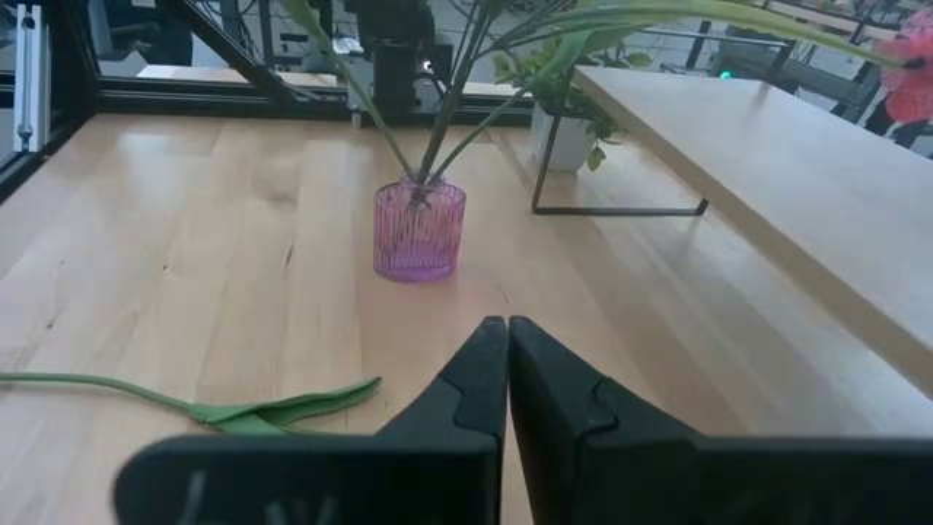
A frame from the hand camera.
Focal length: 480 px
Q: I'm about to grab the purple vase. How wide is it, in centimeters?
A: 5.9 cm
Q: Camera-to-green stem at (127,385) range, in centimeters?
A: 26.1 cm
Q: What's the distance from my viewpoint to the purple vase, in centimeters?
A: 32.1 cm
